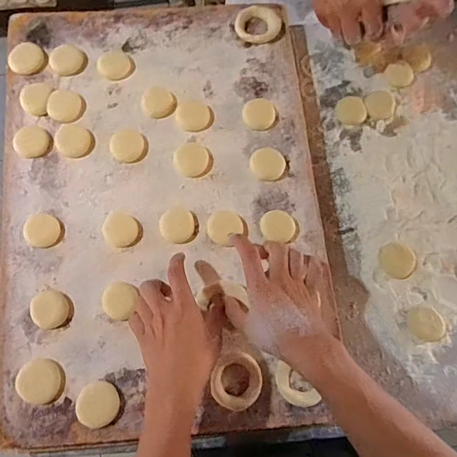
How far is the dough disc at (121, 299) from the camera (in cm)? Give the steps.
Edges: (119, 281), (119, 321)
True size ≈ 5.0 cm
Size in pixels = 321 - 281 = 40 px
Focal length ≈ 400 px
Depth = focal length × true size / size in pixels = 400 × 5.0 / 40 = 50.0 cm
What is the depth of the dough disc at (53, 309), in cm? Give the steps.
Edges: (29, 309), (72, 309)
True size ≈ 5.4 cm
Size in pixels = 72 - 29 = 43 px
Depth = focal length × true size / size in pixels = 400 × 5.4 / 43 = 50.2 cm
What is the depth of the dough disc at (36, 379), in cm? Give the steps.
Edges: (14, 382), (65, 382)
True size ≈ 6.0 cm
Size in pixels = 65 - 14 = 51 px
Depth = focal length × true size / size in pixels = 400 × 6.0 / 51 = 47.1 cm
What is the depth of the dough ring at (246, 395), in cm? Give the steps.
Edges: (236, 351), (236, 412)
True size ≈ 7.3 cm
Size in pixels = 412 - 351 = 61 px
Depth = focal length × true size / size in pixels = 400 × 7.3 / 61 = 47.9 cm
